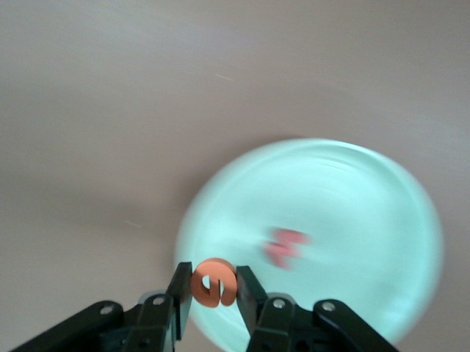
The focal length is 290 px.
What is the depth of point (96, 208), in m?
0.234
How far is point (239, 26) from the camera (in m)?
0.208
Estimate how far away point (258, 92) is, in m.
0.218
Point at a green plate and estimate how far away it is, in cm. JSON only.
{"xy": [364, 215], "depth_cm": 23.1}
